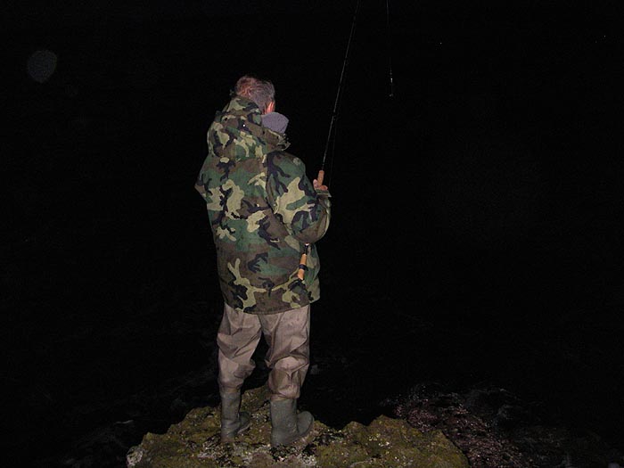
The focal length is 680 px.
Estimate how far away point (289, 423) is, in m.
3.369
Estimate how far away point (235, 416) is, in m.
3.429
